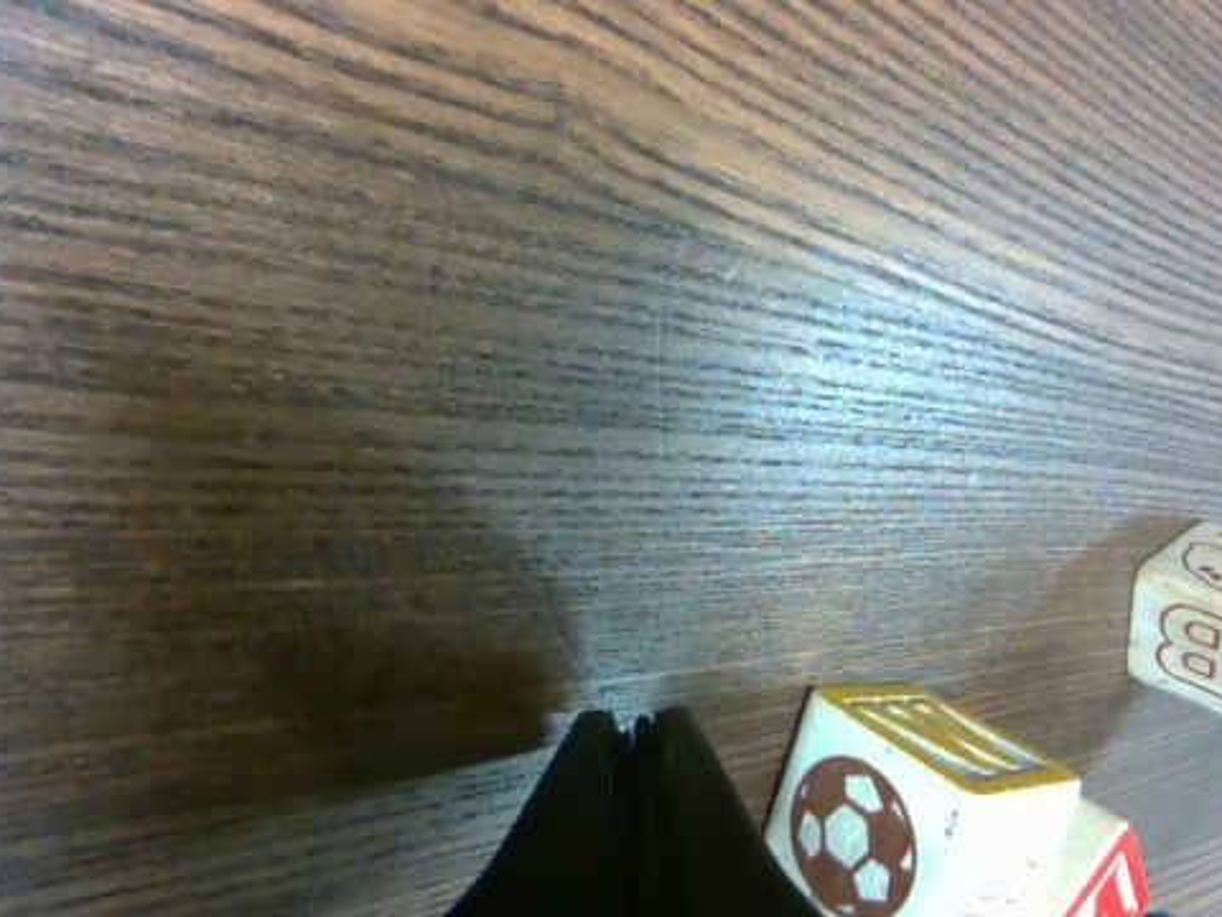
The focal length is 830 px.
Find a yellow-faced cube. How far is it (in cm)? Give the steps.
Position in the image: (925, 806)
Endpoints: (786, 771), (1054, 861)
Apparent size = sqrt((1054 - 786)**2 + (861 - 771)**2) = 283 px
Physical size ~ 3.9 cm
Distance = focal length * physical size / apparent size = 830 * 3.9 / 283 = 11.4 cm
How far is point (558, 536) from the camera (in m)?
0.10
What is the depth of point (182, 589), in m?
0.07
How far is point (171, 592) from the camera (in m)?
0.07
